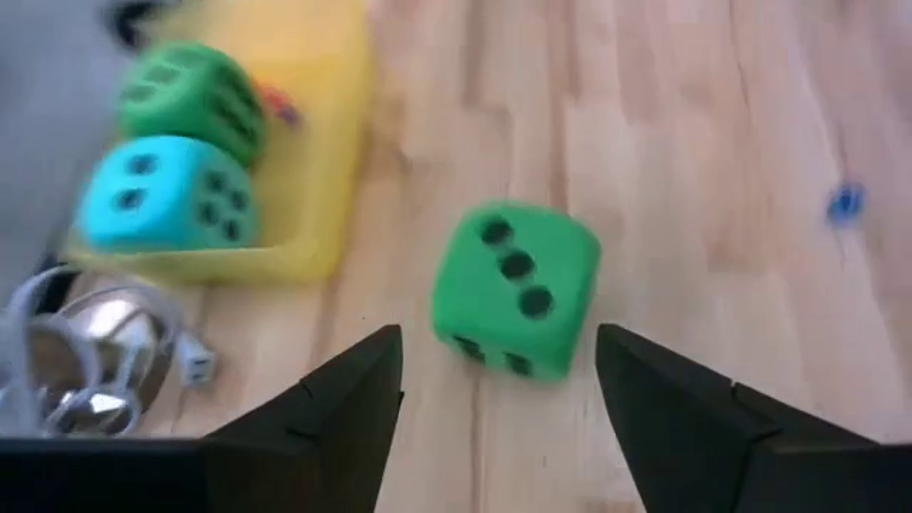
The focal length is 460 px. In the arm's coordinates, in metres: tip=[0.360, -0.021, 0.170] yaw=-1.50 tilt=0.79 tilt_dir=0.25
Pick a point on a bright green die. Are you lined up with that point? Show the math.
Bright green die: pixel (520, 261)
Where the gripper would land if lowered vertically: (533, 419)
Gap right in the picture ≈ 0.001 m
Gap up in the picture ≈ 0.068 m
Picture right, in the arm's axes = (cos(yaw), sin(yaw)) = (cos(-1.50), sin(-1.50)) = (0.071, -0.997)
Picture up, in the arm's axes = (-sin(yaw), cos(yaw)) = (0.997, 0.071)
Move = gap right × picture right + gap up × picture up = 0.001 × (0.071, -0.997) + 0.068 × (0.997, 0.071) = (0.068, 0.004) m
Goal = tip + move = (0.360, -0.021) + (0.068, 0.004) = (0.428, -0.017) m
Distance to move = √(0.068² + 0.004²) = 0.068 m
Lined up (within 0.02 m)? 0.068 ≥ 0.02, so no
